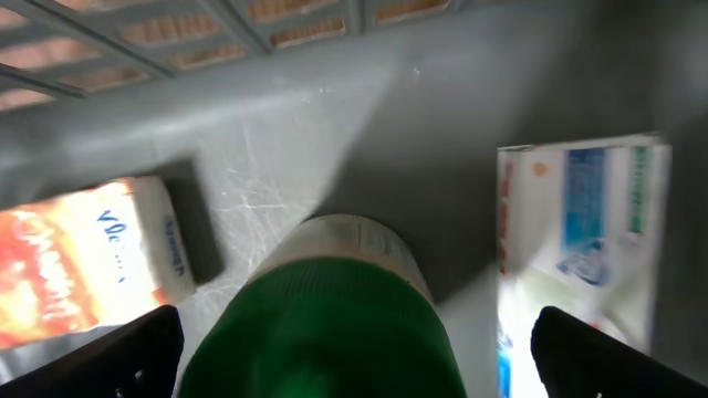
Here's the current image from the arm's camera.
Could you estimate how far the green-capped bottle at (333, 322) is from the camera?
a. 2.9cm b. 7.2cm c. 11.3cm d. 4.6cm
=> b.
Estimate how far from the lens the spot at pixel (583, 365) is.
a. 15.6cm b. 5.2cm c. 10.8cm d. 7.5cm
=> d.
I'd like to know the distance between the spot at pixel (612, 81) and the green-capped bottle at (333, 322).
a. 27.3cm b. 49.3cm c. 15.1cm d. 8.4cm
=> c.
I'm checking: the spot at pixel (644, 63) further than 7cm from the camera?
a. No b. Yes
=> b.
